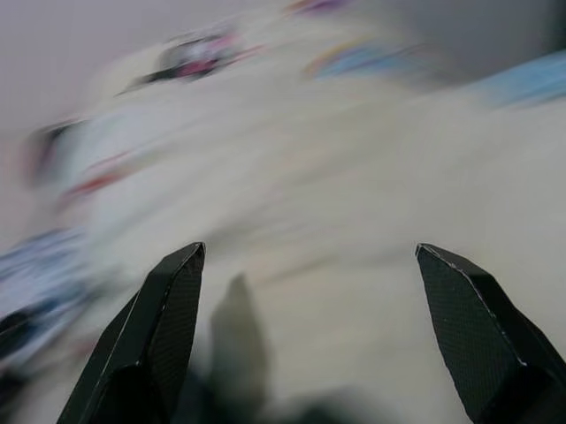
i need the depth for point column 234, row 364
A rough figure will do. 11 cm.
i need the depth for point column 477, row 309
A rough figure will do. 8 cm.
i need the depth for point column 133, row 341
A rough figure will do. 7 cm.
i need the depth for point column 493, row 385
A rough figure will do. 7 cm.
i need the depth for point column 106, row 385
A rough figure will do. 6 cm.
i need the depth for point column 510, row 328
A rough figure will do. 7 cm.
